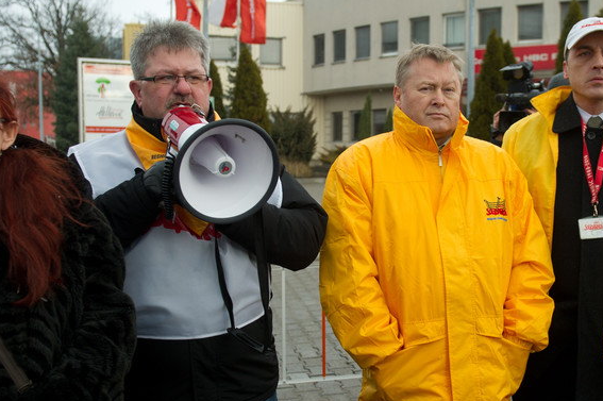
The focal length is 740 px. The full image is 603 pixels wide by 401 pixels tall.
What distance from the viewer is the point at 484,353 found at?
252 centimetres

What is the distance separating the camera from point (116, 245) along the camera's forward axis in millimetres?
2128

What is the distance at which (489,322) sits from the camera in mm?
2532

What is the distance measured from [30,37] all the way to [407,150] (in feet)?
152

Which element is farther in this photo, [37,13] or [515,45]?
[37,13]

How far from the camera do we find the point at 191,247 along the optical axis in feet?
7.88

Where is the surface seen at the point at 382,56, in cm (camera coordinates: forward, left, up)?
(3743, -411, 723)

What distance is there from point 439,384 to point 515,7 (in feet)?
112

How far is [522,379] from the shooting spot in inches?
110

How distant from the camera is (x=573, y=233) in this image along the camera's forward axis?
9.03 feet

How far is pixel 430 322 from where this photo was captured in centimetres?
253

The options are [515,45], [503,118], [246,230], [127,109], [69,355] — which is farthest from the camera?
[515,45]

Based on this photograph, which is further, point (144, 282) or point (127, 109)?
point (127, 109)

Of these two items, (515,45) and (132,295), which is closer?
(132,295)

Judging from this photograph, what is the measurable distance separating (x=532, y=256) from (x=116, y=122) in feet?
43.1

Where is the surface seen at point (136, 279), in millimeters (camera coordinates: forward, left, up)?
(2390, 521, -252)

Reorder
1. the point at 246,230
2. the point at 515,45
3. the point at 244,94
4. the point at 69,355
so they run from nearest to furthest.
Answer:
the point at 69,355
the point at 246,230
the point at 244,94
the point at 515,45

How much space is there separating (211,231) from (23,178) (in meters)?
0.60

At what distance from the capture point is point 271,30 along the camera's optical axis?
136 feet

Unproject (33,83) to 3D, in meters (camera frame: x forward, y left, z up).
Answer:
(45.39, 15.65, 6.81)

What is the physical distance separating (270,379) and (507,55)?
19.2 meters

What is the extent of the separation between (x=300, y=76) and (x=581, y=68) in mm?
40191

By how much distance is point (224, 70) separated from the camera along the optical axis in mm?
40478
